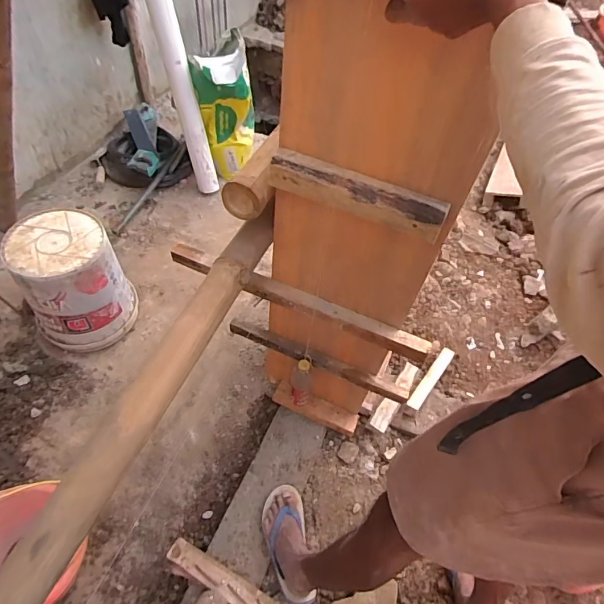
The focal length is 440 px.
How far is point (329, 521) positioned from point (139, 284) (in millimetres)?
1051

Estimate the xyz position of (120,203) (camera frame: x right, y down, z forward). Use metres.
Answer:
(-0.784, -0.425, 1.886)

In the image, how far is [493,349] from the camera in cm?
152.3

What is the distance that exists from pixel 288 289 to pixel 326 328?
204 mm

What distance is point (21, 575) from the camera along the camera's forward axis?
0.510m

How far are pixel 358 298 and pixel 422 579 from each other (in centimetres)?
74.3

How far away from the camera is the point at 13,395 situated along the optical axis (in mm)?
1350

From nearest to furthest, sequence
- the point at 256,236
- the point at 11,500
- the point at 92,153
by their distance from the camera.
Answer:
the point at 256,236, the point at 11,500, the point at 92,153

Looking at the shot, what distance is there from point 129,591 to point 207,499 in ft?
0.904

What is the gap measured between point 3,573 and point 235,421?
862 millimetres

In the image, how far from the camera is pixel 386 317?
3.009ft

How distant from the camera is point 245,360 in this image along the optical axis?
1489 millimetres

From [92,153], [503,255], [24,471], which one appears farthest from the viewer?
[92,153]

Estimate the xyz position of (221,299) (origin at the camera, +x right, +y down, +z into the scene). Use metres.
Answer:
(-0.137, -0.004, 0.747)

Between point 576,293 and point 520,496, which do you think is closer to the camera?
point 576,293

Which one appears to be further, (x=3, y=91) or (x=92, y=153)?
(x=92, y=153)

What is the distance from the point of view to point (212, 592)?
1007mm

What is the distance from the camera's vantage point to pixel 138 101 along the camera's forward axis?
221.7cm

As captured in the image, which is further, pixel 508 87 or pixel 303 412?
pixel 303 412

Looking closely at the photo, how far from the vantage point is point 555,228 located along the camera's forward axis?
283mm

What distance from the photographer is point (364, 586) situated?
30.36 inches

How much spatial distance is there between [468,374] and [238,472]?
2.664ft

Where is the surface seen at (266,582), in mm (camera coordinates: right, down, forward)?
(-89, 698, 1090)
